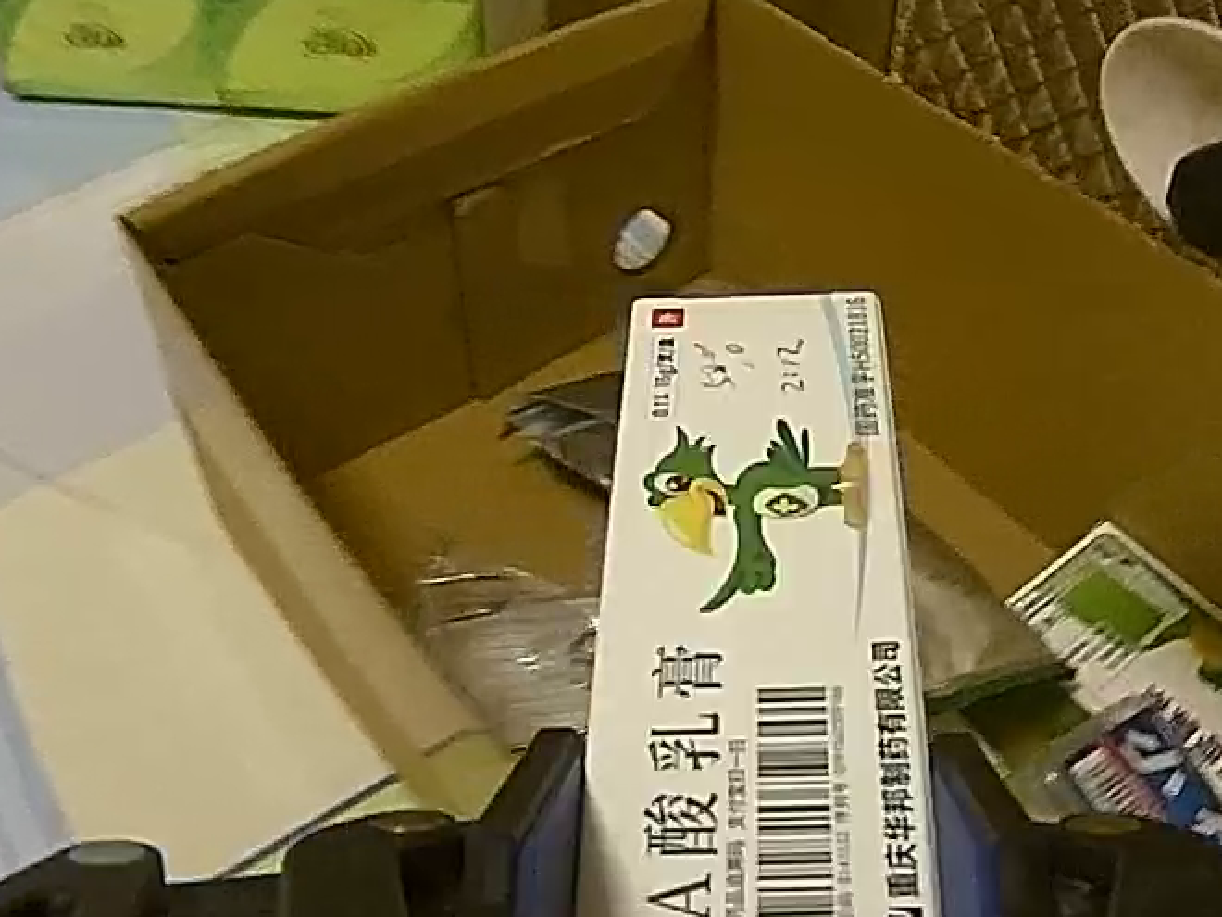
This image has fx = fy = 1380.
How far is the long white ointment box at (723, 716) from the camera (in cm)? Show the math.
Actual size ≈ 3.7 cm
Edges: (589, 716), (926, 716)
Apparent size = 926 - 589 = 337 px
Depth = focal length · actual size / apparent size = 1380 · 3.7 / 337 = 15.2 cm
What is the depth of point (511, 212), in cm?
42.7
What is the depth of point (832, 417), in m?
0.18
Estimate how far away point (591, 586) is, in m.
0.42
